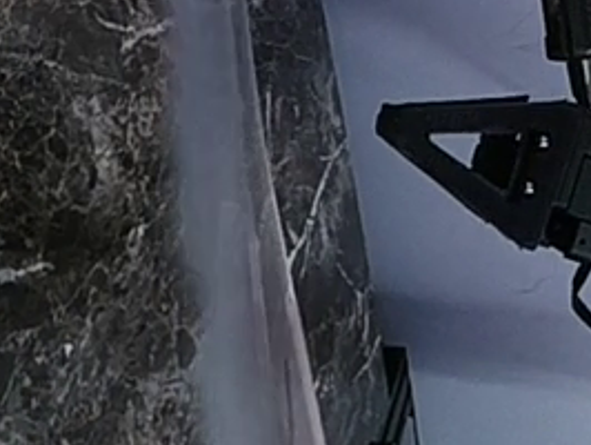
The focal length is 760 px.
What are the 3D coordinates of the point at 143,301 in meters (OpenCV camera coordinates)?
(-0.055, 0.028, 0.271)

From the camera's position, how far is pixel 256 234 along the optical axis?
1.218 feet

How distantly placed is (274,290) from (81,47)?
0.182 metres

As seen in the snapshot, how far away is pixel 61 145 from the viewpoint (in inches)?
9.06

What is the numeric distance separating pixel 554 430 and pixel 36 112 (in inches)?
24.40

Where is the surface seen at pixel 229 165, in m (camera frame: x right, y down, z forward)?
(-0.030, -0.026, 0.347)

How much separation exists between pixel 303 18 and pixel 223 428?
265 mm

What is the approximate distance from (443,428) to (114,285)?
1.770ft

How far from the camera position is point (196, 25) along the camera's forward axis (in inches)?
12.90

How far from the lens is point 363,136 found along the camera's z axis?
2.027ft

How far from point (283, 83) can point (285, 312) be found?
0.426 feet

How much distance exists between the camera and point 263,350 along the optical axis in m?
0.373

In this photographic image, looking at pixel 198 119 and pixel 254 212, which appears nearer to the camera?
pixel 198 119

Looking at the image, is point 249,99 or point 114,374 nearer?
point 114,374

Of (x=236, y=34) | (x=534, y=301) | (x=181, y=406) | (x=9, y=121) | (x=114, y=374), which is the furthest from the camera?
(x=534, y=301)

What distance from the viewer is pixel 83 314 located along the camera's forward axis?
23.5cm

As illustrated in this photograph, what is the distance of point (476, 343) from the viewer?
0.675 meters

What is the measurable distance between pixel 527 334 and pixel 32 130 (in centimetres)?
54.4

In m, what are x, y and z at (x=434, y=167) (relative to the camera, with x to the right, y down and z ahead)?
(0.062, -0.024, 0.334)

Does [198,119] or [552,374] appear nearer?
[198,119]

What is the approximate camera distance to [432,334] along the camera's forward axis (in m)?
0.683

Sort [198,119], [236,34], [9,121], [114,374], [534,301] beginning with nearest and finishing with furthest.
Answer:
[9,121] < [114,374] < [198,119] < [236,34] < [534,301]

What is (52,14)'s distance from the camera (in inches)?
8.93
